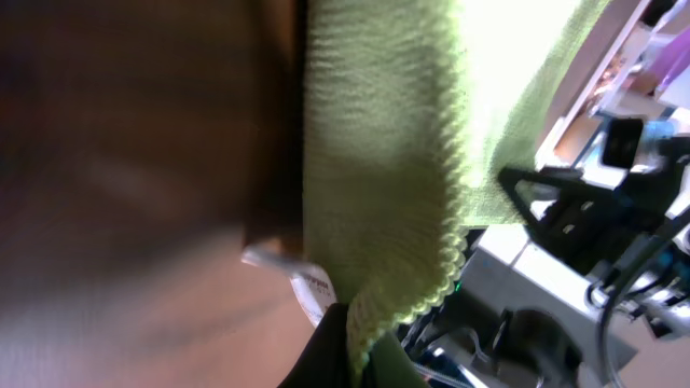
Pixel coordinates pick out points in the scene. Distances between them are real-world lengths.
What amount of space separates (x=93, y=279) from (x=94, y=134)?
0.029 meters

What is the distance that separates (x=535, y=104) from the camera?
0.248 metres

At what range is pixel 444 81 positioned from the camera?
0.075 metres

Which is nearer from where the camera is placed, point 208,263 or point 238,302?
point 208,263

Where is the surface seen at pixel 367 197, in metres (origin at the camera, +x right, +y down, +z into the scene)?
(0.005, 0.001, 0.090)

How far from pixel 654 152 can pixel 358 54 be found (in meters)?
0.282

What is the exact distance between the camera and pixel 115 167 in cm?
5.4

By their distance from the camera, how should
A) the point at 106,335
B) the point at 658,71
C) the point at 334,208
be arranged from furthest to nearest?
the point at 658,71, the point at 334,208, the point at 106,335

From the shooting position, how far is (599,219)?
0.818ft

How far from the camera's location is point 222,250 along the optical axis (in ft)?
0.284

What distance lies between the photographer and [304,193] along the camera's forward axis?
0.322 ft

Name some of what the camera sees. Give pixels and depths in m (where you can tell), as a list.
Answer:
- white tag (314, 290)
- cloth (377, 183): 0.088 m

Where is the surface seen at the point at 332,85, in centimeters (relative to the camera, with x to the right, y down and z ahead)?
(-0.3, -2.4, 7.8)

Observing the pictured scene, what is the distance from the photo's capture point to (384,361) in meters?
0.063

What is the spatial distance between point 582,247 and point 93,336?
28.6 centimetres

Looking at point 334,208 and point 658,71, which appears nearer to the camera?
point 334,208

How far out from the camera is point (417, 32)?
0.233ft

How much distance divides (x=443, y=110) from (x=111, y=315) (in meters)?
0.082
